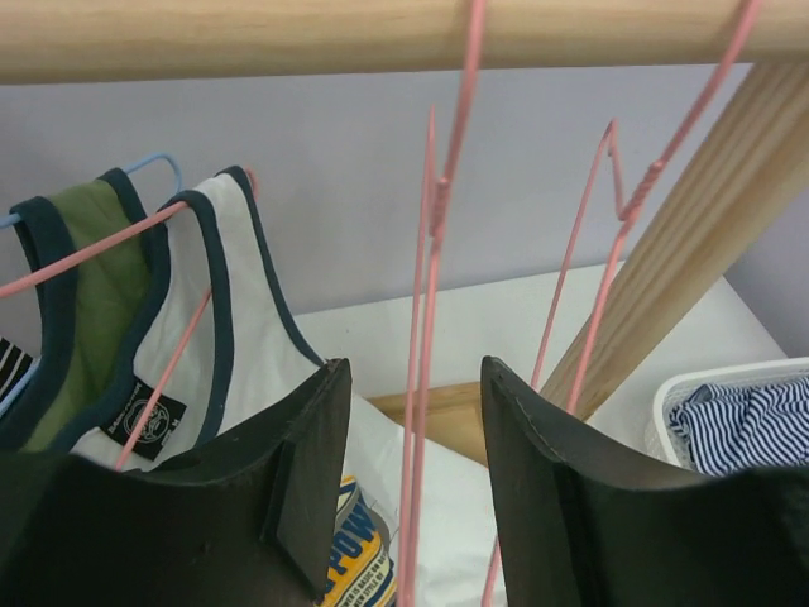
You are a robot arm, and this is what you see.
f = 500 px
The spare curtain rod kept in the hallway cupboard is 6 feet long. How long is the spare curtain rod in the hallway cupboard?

The spare curtain rod is 6 feet long.

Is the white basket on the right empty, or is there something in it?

Something in it

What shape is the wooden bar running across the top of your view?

It is a long, straight, rounded bar.

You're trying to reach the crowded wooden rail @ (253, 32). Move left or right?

left

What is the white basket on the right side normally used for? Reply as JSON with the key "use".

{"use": "holding or storing items"}

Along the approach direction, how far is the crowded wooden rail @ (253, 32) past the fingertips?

5.0 centimeters

